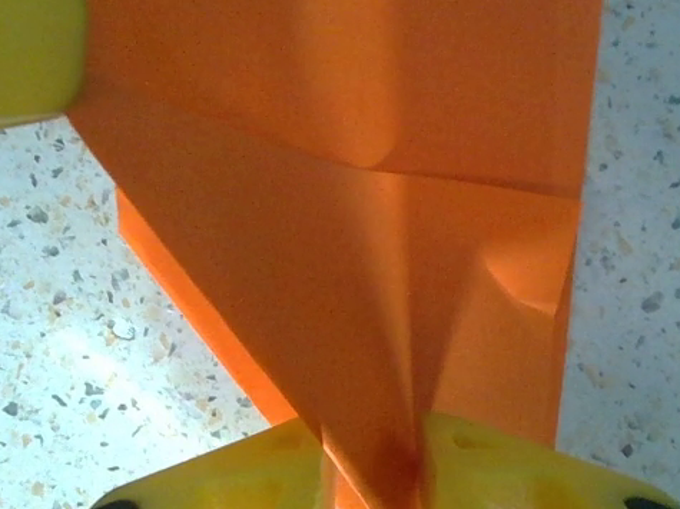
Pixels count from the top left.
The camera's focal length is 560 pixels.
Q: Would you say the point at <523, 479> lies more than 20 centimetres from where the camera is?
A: no
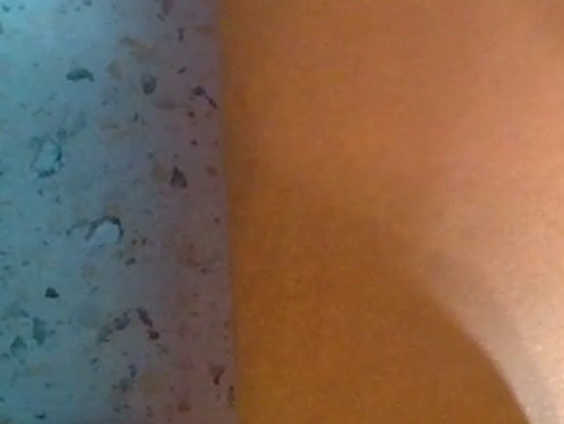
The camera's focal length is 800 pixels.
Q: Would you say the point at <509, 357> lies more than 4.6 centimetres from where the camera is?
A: yes
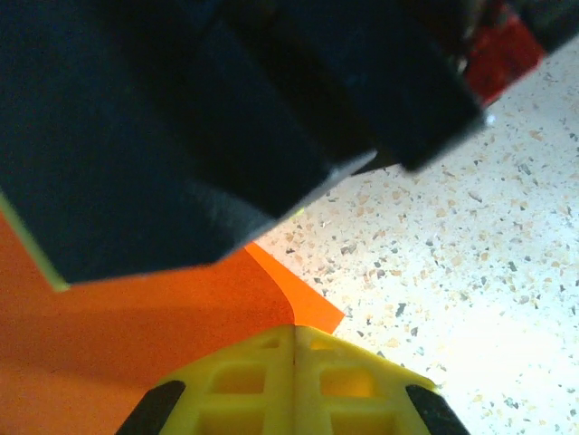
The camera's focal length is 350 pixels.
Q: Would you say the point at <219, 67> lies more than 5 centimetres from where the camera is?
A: no
